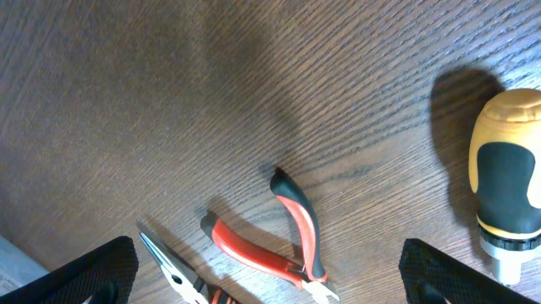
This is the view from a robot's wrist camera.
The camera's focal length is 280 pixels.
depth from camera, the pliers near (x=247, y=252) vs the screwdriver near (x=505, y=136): farther
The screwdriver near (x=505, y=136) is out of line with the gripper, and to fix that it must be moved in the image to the left.
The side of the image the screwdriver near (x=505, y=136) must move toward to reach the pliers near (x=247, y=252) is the left.
